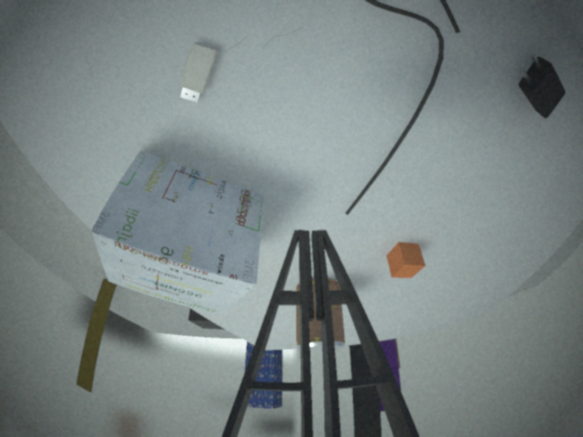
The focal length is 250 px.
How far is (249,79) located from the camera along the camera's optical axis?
0.499 feet

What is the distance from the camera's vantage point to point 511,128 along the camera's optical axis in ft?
0.532

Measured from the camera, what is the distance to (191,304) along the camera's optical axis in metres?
0.225

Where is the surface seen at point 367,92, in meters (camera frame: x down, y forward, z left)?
(-0.093, 0.158, -0.056)

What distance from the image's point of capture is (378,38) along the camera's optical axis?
0.412 ft

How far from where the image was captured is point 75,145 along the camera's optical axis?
0.178 metres

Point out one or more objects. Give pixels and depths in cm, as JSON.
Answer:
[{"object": "plug", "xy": [533, 89], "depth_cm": 11.1}, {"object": "cube", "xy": [405, 259], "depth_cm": 28.8}, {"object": "box", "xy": [180, 235], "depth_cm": 17.0}]

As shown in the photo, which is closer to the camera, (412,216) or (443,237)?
(412,216)

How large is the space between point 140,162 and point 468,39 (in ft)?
0.936

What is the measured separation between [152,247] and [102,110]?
13.4 centimetres

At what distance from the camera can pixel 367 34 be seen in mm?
124

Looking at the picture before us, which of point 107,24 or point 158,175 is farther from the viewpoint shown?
point 158,175

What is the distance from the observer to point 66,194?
0.756ft

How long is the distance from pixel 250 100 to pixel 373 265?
28.9 centimetres

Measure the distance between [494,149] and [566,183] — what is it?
219 millimetres

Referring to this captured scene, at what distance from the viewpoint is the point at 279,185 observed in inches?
9.09

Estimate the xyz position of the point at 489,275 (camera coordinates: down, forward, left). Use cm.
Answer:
(13.0, 42.3, -45.4)

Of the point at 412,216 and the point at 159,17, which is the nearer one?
the point at 159,17
